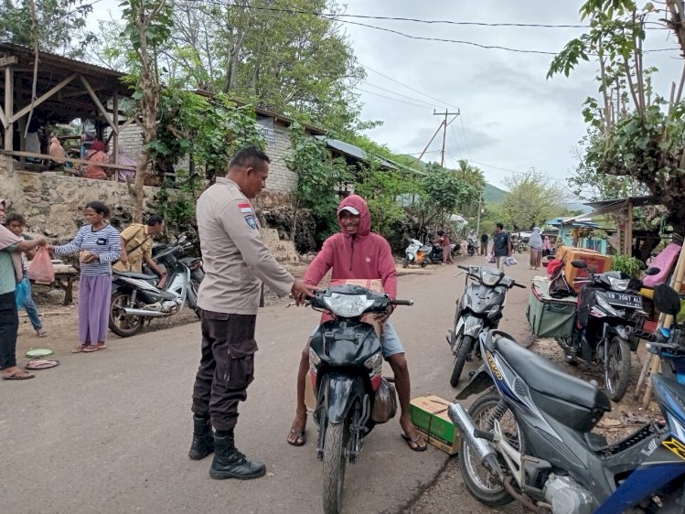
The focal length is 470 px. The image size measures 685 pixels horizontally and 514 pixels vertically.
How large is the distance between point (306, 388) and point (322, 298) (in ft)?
2.63

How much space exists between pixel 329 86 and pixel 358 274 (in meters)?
23.7

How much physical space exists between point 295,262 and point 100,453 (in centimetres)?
1081

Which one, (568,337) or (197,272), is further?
(197,272)

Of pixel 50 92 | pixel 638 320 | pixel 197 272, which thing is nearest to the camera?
pixel 638 320

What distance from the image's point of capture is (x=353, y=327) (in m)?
2.76

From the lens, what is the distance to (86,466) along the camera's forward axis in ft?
9.68

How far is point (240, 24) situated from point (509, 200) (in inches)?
1504

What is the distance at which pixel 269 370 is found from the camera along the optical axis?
4911mm

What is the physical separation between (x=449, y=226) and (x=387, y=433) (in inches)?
841

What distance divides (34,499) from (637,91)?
6343 mm

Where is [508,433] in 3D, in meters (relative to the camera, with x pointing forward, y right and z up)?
(2.80, 0.98, -1.04)

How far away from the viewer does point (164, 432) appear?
11.3 feet

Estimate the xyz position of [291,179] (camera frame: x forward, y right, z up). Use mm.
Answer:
(17345, -1876, 2831)

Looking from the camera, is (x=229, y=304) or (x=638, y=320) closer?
(x=229, y=304)

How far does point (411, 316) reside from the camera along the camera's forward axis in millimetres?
8030

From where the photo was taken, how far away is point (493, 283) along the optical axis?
4.92m

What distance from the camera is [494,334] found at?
3.06 meters

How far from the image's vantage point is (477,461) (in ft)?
9.71

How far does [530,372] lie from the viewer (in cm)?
253

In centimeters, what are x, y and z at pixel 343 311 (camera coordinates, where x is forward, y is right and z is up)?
(270, 1, -31)

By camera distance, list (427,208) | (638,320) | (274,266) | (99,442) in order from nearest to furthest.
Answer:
(274,266) < (99,442) < (638,320) < (427,208)
